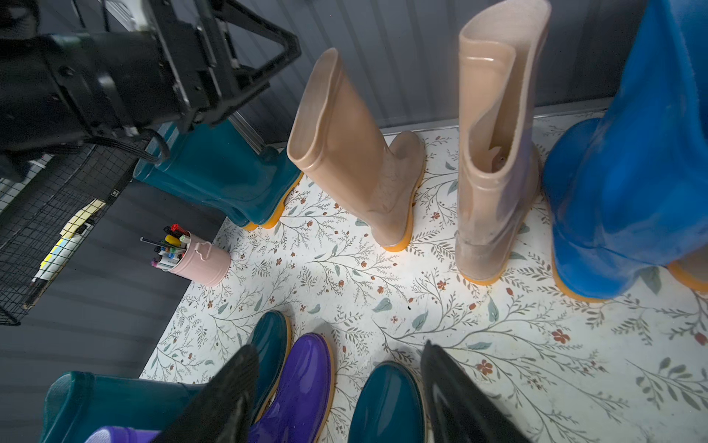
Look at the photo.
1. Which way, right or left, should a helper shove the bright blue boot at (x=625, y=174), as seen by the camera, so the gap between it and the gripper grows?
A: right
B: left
A
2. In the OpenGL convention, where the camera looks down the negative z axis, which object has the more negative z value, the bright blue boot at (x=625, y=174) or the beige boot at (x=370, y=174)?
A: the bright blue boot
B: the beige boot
B
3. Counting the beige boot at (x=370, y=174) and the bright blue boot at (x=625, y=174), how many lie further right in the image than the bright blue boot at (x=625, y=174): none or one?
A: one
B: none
B
